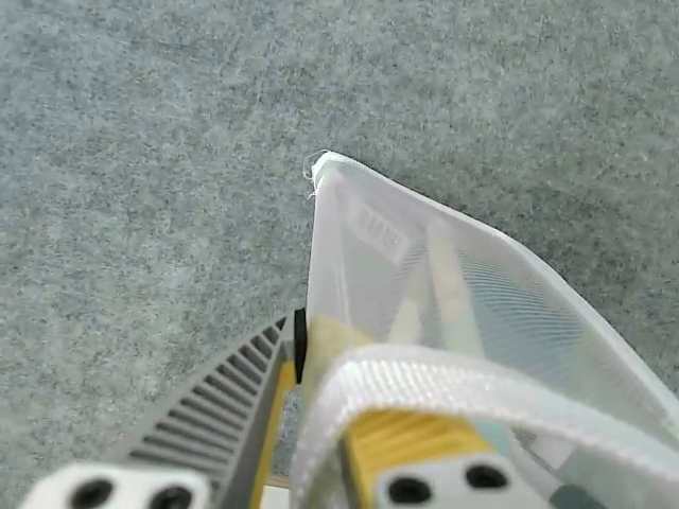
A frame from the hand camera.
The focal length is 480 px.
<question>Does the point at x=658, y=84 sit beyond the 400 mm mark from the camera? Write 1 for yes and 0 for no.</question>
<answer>0</answer>
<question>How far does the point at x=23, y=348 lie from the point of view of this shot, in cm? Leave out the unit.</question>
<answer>26.0</answer>
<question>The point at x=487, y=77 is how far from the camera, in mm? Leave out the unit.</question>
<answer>281</answer>
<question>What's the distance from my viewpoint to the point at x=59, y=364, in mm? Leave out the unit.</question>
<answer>262</answer>
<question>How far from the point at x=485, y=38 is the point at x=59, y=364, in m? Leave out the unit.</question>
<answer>0.300</answer>
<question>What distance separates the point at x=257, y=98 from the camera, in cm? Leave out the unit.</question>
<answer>26.8</answer>
